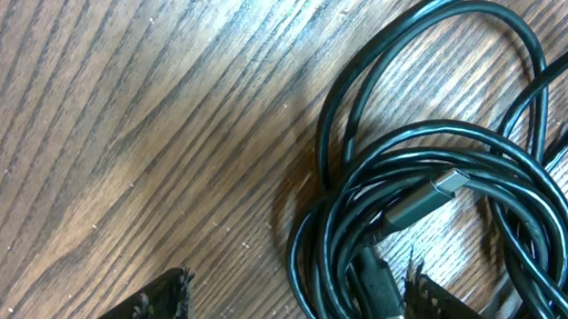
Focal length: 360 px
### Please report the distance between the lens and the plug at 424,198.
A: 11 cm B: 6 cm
A

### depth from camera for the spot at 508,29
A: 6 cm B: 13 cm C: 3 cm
B

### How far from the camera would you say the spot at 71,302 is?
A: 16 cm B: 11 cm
A

